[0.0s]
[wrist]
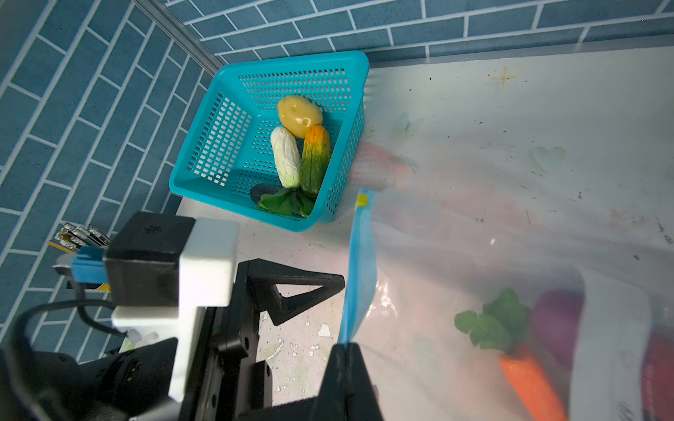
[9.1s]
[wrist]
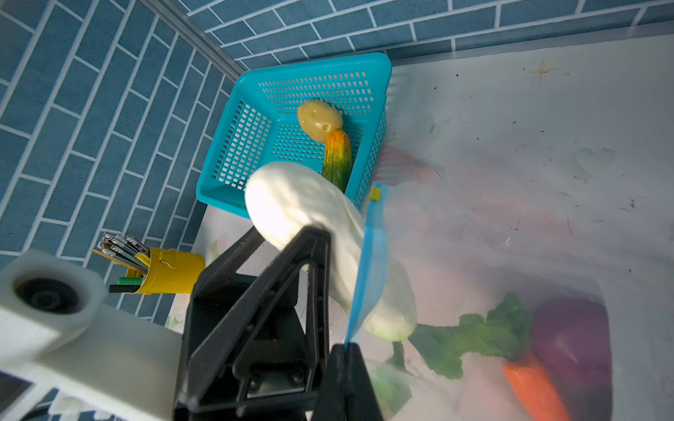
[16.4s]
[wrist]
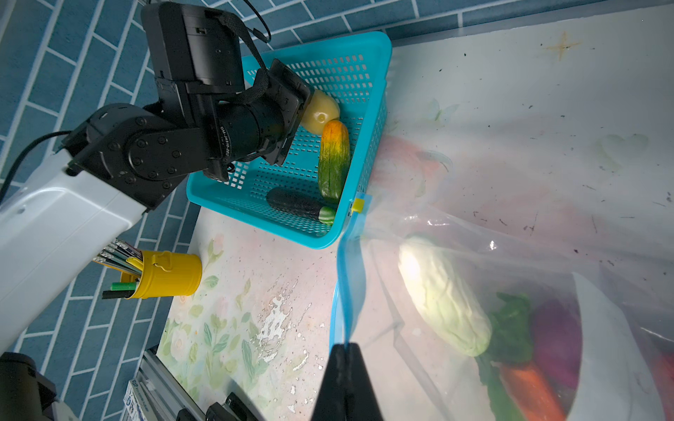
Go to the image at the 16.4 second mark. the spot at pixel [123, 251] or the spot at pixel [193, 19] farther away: the spot at pixel [123, 251]
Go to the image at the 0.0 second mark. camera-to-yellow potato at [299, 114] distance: 412 millimetres
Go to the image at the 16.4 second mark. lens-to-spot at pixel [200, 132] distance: 201 millimetres
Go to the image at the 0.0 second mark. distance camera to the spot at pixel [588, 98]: 312 millimetres
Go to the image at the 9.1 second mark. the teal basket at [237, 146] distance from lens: 511 millimetres
